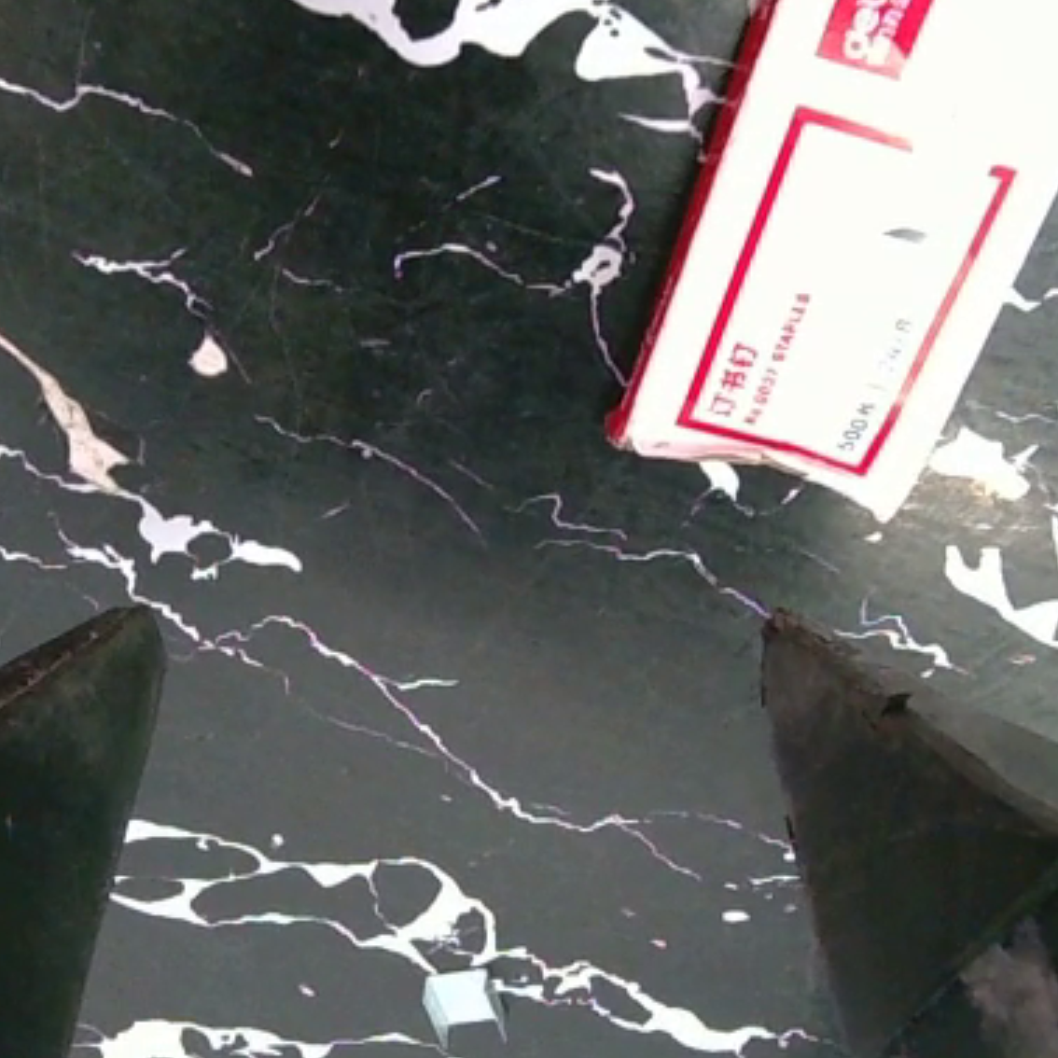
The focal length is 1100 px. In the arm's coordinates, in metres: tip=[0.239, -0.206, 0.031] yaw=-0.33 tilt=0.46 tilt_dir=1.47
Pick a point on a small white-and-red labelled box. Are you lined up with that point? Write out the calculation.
Small white-and-red labelled box: at (922, 79)
Going straight down, the gripper lands at: (472, 562)
Offset right in the picture: about 0.051 m
Offset up in the picture: about 0.073 m
Picture right, in the arm's axes = (cos(yaw), sin(yaw)) = (cos(-0.33), sin(-0.33)) = (0.946, -0.324)
Picture up, in the arm's axes = (-sin(yaw), cos(yaw)) = (0.324, 0.946)
Move = offset right * picture right + offset up * picture up = 0.051 * (0.946, -0.324) + 0.073 * (0.324, 0.946) = (0.072, 0.053) m
New position = tip + move = (0.239, -0.206) + (0.072, 0.053) = (0.311, -0.153) m
Length of the move = sqrt(0.072^2 + 0.053^2) = 0.089 m
Lined up (within 0.02 m)? 0.089 >= 0.02, so no
